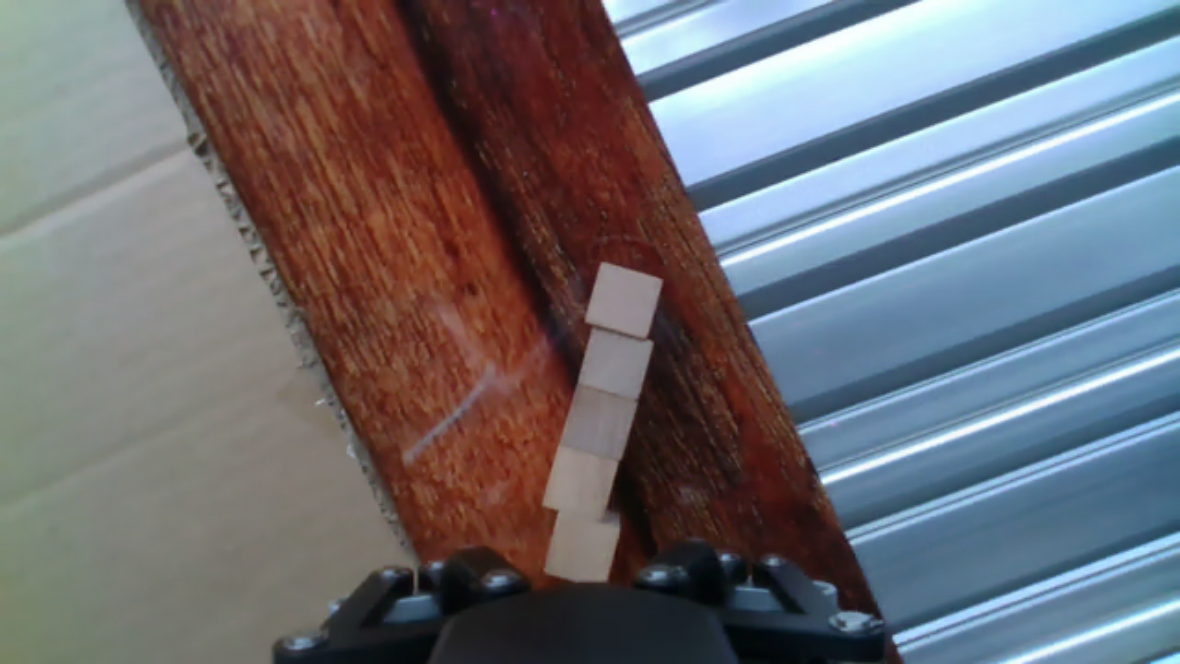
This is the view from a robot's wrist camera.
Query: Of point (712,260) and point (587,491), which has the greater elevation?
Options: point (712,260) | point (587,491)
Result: point (587,491)
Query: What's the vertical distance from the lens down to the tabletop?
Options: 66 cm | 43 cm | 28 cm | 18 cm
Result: 28 cm
